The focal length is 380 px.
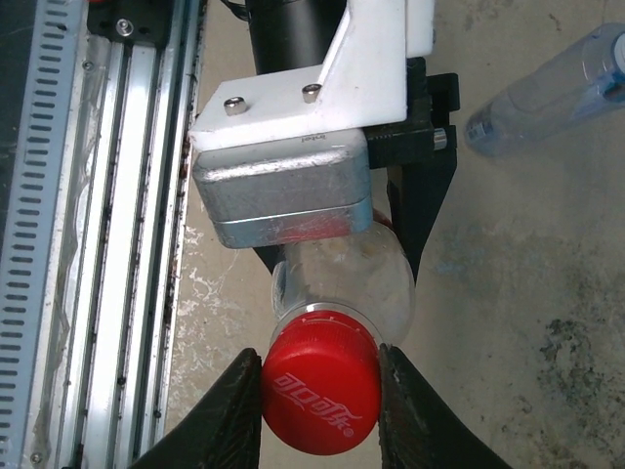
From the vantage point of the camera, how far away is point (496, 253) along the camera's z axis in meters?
0.392

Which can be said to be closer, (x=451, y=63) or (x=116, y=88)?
(x=116, y=88)

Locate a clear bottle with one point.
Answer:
(342, 278)

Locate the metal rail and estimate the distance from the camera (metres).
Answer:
[107, 195], 0.352 metres

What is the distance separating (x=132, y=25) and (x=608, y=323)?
1.855 feet

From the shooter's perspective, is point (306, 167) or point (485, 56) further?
point (485, 56)

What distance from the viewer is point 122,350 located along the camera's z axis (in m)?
0.347

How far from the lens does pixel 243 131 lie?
0.295 feet

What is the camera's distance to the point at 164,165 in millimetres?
362

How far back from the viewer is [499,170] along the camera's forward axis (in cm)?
39.8

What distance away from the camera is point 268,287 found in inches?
14.33

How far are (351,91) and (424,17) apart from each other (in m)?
0.020

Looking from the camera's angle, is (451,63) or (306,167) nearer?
(306,167)

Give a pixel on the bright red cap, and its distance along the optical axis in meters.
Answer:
(319,396), 0.090 meters

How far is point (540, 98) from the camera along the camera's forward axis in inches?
11.17

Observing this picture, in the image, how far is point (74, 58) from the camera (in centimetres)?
35.3

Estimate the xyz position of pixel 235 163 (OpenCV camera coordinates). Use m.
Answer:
(-0.017, -0.016, 0.087)

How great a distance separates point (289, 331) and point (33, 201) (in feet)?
1.160

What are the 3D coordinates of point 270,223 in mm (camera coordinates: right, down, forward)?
(-10, -2, 93)

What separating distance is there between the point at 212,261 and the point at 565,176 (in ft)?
1.242
